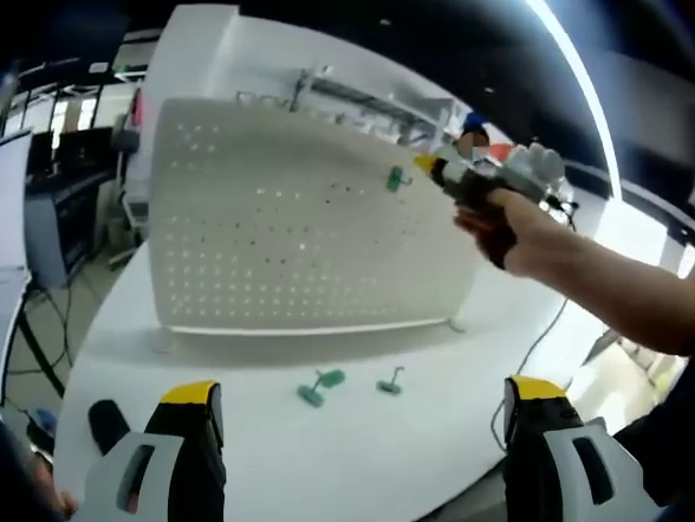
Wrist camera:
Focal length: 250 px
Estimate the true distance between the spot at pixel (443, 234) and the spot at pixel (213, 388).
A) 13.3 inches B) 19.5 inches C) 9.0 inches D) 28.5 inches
B
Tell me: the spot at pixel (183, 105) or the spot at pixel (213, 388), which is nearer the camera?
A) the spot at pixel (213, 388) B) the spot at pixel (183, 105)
A
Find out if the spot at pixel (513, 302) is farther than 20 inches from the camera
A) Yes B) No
A
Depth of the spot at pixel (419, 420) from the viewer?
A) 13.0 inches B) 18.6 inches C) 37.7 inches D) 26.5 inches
A
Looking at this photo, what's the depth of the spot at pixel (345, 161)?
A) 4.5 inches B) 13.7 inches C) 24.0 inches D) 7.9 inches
B
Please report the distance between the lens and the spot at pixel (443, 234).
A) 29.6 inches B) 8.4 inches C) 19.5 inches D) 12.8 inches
C
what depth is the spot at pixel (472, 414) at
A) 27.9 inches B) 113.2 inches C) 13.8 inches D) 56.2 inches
C
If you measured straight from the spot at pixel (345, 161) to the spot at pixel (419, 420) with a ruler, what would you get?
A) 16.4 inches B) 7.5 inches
A
